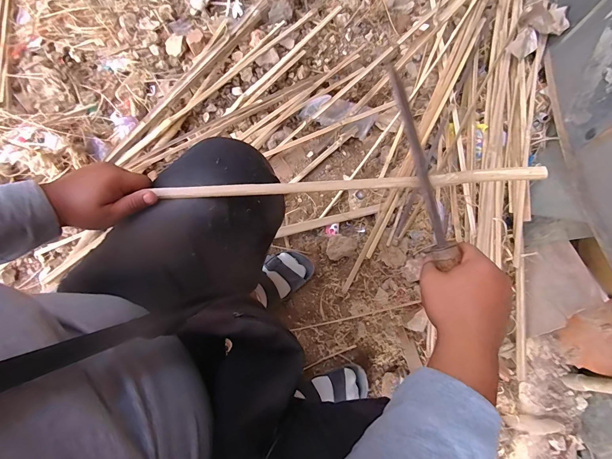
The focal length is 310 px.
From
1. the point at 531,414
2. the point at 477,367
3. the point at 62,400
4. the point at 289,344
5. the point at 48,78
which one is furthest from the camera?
the point at 48,78

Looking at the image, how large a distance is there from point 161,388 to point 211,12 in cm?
115.7

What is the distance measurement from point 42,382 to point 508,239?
874 millimetres

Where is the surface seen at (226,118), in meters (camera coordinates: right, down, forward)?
(-0.226, -0.316, 0.868)

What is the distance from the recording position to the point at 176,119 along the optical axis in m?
0.849

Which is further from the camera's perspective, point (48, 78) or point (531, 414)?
point (48, 78)

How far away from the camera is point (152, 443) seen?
10.14 inches

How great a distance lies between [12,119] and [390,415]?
3.744 feet

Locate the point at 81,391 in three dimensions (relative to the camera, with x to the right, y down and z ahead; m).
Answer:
(-0.164, 0.118, 0.224)

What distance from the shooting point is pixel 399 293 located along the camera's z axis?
75.2cm

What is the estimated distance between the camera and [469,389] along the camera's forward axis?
259 mm

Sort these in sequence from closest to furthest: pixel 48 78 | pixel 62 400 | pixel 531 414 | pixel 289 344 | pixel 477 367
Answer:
pixel 62 400 → pixel 477 367 → pixel 289 344 → pixel 531 414 → pixel 48 78

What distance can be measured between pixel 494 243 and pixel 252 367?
0.645m

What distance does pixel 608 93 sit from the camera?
0.648 metres

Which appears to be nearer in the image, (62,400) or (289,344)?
(62,400)

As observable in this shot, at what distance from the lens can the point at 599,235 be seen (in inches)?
23.80

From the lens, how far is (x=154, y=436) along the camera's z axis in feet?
0.858

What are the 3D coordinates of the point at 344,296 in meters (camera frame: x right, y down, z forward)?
(0.097, 0.166, 0.759)

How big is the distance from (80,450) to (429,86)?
3.495 ft

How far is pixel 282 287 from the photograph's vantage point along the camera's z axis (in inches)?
28.92

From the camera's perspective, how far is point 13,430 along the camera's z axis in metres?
0.185

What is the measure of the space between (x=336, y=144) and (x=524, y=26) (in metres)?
0.640

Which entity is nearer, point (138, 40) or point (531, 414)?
point (531, 414)
